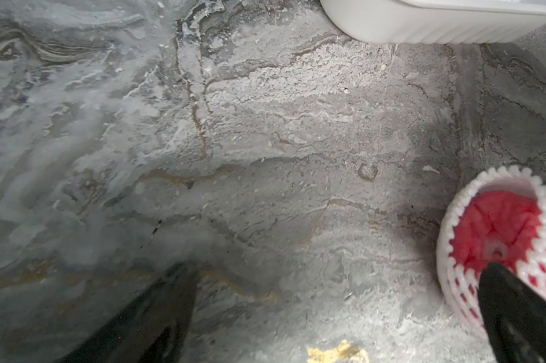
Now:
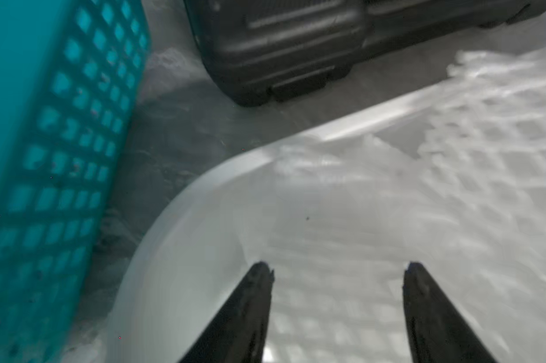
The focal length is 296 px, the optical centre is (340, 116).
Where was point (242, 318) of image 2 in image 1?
on the gripper
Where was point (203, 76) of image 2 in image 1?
out of view
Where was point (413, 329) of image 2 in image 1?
on the gripper
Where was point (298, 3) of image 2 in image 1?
out of view
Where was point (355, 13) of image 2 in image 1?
out of view
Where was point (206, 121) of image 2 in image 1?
out of view
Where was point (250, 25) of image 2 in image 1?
out of view
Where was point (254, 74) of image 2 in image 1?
out of view
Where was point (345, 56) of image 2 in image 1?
out of view
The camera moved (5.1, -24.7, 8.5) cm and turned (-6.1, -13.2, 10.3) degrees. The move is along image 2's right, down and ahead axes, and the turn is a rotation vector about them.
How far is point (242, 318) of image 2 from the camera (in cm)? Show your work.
Match in image 1: it moves with the camera, so can't triangulate
Depth ≈ 6.6 cm
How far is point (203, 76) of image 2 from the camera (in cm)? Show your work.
Match in image 1: out of view, so can't triangulate
Depth ≈ 16.9 cm
